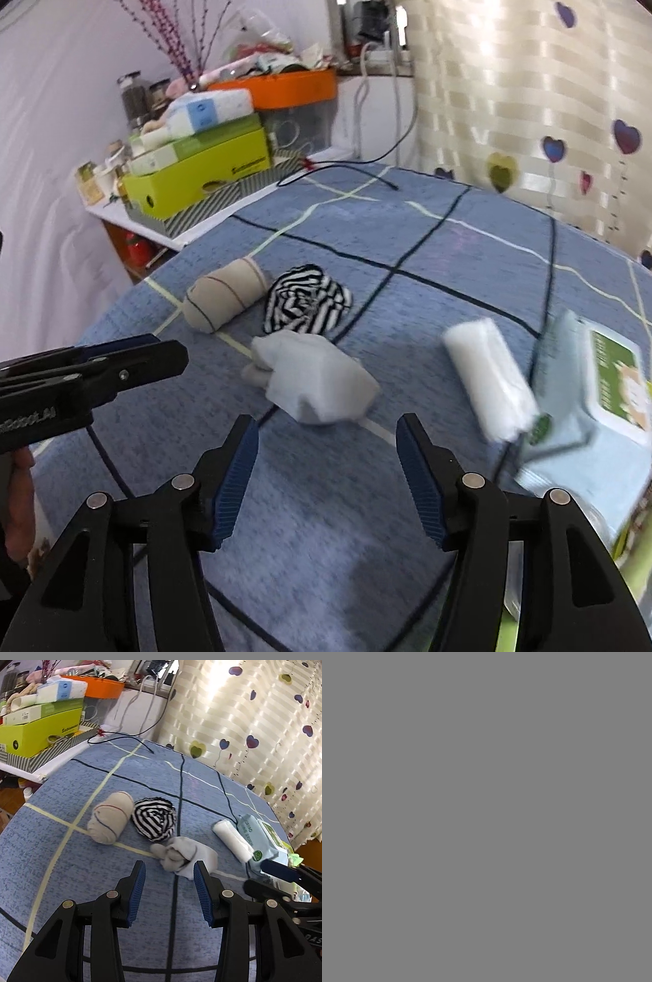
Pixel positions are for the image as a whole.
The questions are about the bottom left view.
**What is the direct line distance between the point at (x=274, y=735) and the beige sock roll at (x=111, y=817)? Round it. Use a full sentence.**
The distance of the point at (x=274, y=735) from the beige sock roll at (x=111, y=817) is about 29 in.

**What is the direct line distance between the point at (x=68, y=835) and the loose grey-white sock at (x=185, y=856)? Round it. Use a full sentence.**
The distance of the point at (x=68, y=835) from the loose grey-white sock at (x=185, y=856) is about 6 in.

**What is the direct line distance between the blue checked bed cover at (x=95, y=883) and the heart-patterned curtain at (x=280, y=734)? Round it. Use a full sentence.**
The distance of the blue checked bed cover at (x=95, y=883) from the heart-patterned curtain at (x=280, y=734) is about 32 in.

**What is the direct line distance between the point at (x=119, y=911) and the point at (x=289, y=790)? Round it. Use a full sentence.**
The distance of the point at (x=119, y=911) from the point at (x=289, y=790) is about 40 in.

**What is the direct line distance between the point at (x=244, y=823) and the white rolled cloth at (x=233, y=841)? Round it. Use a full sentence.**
The distance of the point at (x=244, y=823) from the white rolled cloth at (x=233, y=841) is about 3 in.

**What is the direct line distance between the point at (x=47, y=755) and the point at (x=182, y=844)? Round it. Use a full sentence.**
The distance of the point at (x=47, y=755) from the point at (x=182, y=844) is about 14 in.

